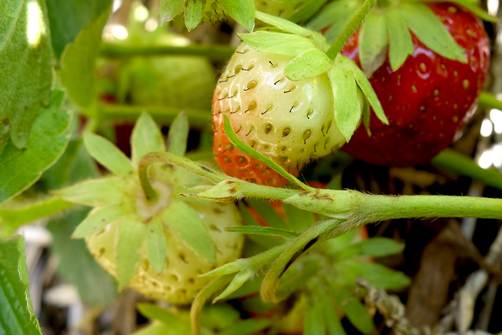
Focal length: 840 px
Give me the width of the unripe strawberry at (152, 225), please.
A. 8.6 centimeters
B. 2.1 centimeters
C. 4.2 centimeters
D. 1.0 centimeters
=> B
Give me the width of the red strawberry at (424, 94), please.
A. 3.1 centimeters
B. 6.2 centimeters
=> A
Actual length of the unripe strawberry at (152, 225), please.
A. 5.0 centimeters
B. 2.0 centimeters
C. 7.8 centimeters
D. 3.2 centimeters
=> D
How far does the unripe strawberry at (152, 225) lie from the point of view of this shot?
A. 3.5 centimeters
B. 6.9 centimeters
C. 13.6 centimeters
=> C
